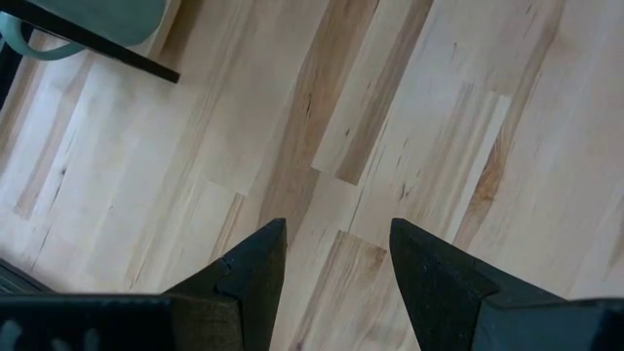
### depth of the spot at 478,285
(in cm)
around 6.3 centimeters

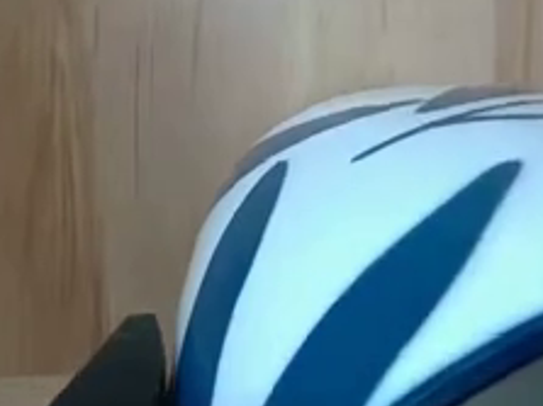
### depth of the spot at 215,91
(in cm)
around 15.7 centimeters

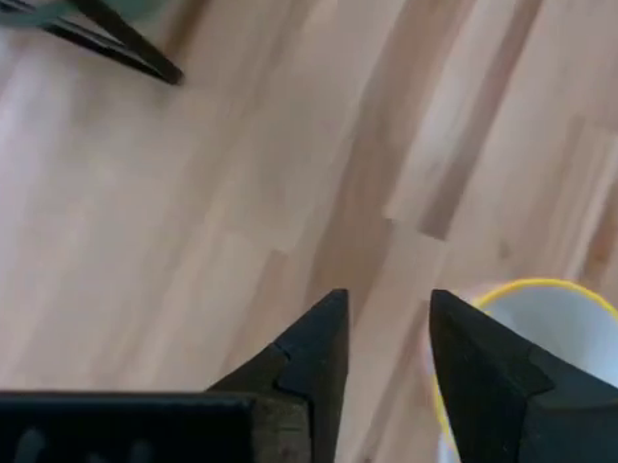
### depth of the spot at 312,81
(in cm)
around 28.9 centimeters

